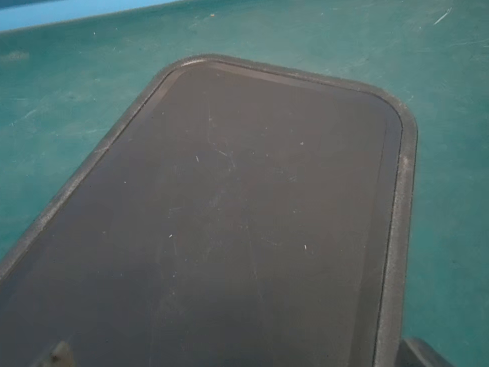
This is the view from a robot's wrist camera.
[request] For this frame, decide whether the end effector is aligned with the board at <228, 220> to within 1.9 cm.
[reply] Nope.
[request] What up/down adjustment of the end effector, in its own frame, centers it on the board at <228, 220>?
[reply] Down by 3.0 cm.
